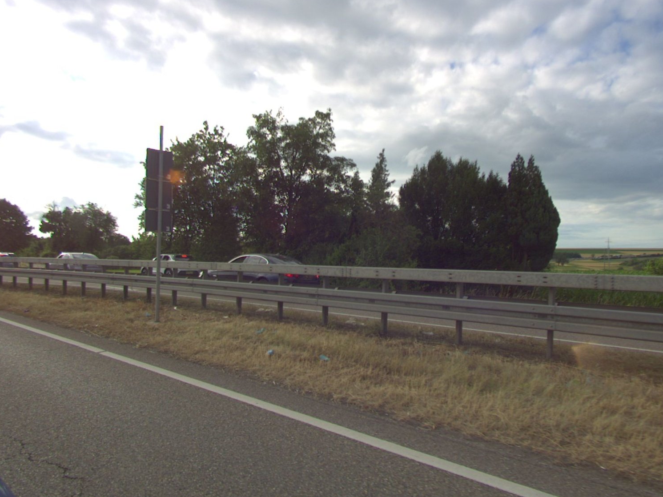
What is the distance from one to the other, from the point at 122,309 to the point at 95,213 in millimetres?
39298

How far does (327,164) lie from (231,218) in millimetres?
8381

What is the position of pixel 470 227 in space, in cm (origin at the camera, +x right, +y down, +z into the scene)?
(797, -115, 2551)

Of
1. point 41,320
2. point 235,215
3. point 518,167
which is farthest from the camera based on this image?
point 235,215

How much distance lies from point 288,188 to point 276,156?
7.44 ft

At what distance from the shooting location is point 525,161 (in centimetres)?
2560

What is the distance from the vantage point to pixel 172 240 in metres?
35.0

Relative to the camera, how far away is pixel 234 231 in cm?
3104

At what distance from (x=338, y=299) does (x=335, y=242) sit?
1935 centimetres

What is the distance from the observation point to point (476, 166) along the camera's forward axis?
27.1 m

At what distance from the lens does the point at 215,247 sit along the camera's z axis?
3182 cm

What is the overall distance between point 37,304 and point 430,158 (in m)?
23.3

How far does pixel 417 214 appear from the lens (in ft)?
89.3

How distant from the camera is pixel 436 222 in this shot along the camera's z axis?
2695 centimetres

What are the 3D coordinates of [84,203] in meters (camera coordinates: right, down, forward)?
(-25.67, -4.55, 45.73)

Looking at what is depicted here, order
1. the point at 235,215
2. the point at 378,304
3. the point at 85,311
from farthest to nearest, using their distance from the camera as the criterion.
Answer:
the point at 235,215
the point at 85,311
the point at 378,304

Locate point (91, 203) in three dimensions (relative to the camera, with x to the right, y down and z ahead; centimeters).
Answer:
(-2494, -452, 4567)

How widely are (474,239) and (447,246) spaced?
1.65 meters

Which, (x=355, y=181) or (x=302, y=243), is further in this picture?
(x=355, y=181)

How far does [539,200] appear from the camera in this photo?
23.8 metres

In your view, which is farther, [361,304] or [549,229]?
[549,229]

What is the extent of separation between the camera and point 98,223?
43.6 meters

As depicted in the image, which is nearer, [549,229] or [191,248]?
[549,229]
